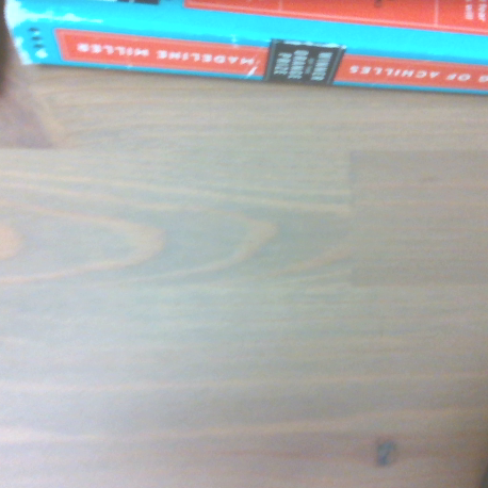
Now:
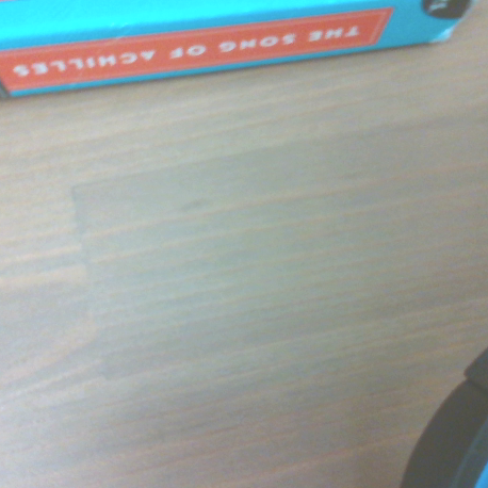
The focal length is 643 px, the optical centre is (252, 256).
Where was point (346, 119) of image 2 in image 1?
out of view
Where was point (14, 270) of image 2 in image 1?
[303, 199]
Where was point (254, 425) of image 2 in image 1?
[445, 337]
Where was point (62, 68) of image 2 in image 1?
[378, 72]
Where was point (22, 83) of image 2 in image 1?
[346, 77]
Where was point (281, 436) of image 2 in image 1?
[462, 348]
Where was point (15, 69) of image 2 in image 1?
[351, 68]
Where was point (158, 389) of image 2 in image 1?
[384, 299]
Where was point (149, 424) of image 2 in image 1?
[375, 321]
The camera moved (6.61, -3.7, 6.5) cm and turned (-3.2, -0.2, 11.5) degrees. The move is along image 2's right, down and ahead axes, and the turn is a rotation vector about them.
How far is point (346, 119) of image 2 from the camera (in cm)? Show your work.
In image 1: out of view, so can't triangulate
Estimated depth ≈ 15.2 cm
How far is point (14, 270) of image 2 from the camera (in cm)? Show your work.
In image 1: (303, 199)
Lens distortion: small
Without the rotation = (303, 199) rotated by (3.2, 0.2, -11.5) degrees = (290, 153)
Shift in x = 290 - 14 = 276 px
Pixels from centre = 290 - 252 = 38 px
Depth = (focal length × move right - pixels from centre × move ahead) / shift = (643 × 6.61 - 38 × 6.5) / 276 = (4250.23 - 247) / 276 = 4003.23 / 276 = 14.5 cm
